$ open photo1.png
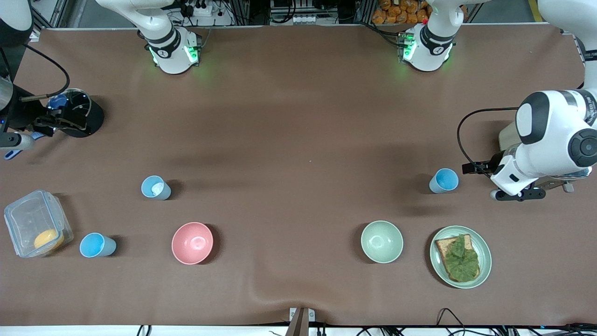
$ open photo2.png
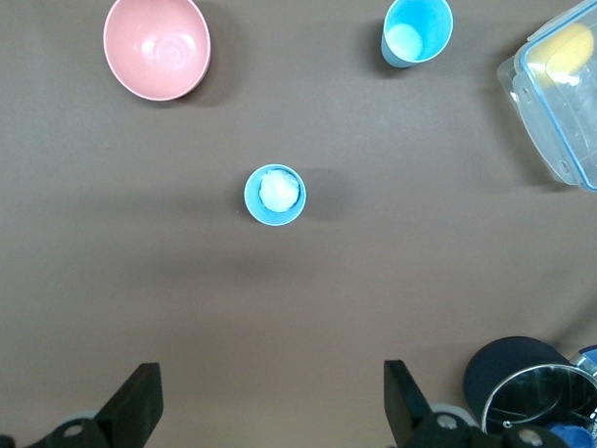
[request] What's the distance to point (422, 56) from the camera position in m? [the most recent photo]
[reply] 0.481
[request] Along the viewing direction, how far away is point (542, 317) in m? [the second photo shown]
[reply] 0.568
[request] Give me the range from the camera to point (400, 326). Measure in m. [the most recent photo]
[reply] 0.581
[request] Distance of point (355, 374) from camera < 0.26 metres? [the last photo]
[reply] no
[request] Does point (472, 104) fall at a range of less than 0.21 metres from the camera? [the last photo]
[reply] no
